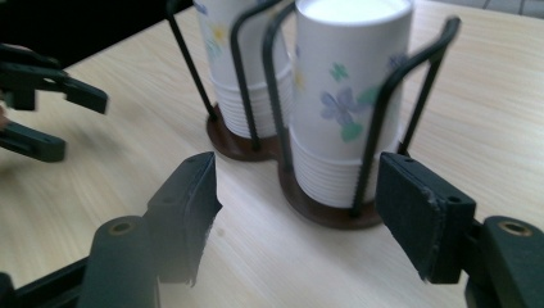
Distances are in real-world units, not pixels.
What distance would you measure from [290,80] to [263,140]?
5.8 centimetres

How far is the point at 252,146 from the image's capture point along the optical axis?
9.90 inches

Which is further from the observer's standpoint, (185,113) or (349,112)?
(185,113)

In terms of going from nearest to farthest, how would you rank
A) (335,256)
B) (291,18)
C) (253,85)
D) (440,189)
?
(440,189) < (335,256) < (253,85) < (291,18)

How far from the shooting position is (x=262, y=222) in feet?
0.711

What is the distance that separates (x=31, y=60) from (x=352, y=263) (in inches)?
12.98

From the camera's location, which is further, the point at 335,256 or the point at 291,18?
the point at 291,18

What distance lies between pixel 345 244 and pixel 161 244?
155mm

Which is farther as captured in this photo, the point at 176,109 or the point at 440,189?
the point at 176,109

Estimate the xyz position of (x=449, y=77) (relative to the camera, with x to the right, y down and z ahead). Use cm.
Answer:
(19.1, -8.1, 29.6)

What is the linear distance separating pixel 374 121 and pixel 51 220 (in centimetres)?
28.1

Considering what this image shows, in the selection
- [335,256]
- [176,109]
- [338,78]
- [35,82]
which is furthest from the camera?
[176,109]

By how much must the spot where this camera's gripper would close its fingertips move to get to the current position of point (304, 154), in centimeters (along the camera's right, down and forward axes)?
(1.3, -0.6, 6.8)

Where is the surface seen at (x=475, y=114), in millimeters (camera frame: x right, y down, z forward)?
(189, -36, 256)

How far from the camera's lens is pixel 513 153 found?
225mm

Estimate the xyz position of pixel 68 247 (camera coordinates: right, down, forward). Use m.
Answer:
(-0.166, 0.077, 0.227)

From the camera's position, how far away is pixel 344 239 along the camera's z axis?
19.9 cm

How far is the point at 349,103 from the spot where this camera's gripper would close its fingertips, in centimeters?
5.0

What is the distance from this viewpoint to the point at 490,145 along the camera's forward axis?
0.763 feet

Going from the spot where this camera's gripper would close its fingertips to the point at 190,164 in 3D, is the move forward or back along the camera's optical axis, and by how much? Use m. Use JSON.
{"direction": "back", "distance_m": 0.021}

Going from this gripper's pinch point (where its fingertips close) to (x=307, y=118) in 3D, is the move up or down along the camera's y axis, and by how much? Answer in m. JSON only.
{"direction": "up", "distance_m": 0.026}

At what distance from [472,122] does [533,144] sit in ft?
0.147

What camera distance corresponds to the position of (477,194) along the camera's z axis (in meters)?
0.206

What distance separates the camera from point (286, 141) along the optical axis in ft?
0.671

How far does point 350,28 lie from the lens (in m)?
0.117

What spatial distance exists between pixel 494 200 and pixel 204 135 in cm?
25.4

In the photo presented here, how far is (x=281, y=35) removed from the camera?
217mm
